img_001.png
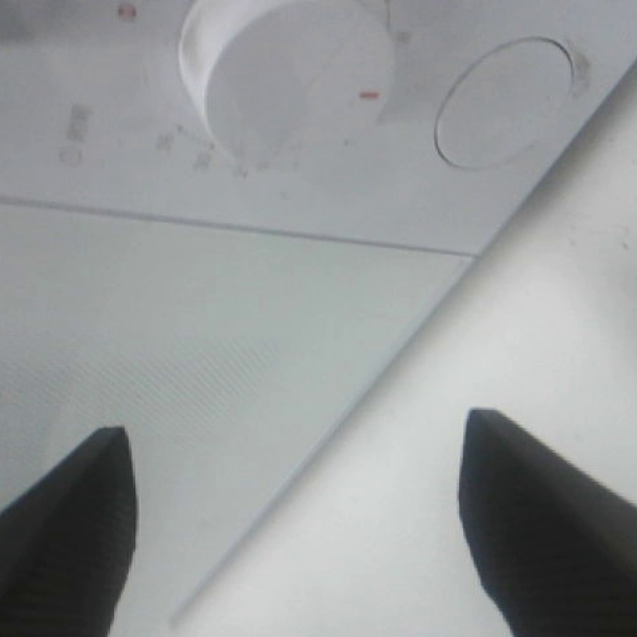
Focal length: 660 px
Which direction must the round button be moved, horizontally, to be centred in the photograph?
Left.

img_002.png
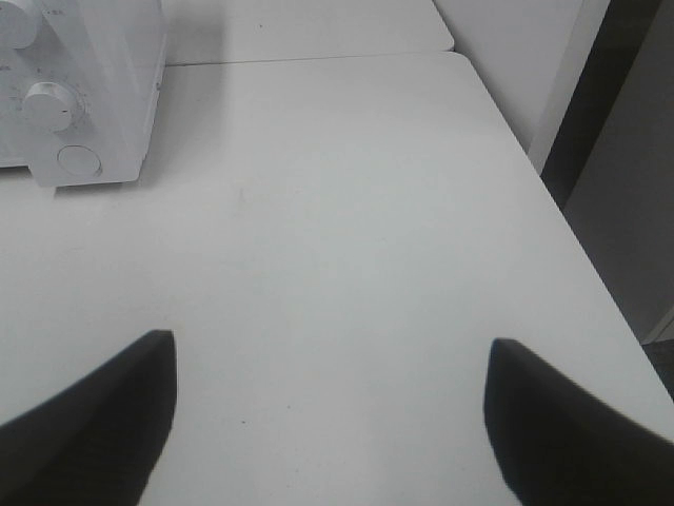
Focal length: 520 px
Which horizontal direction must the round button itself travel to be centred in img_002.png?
Right.

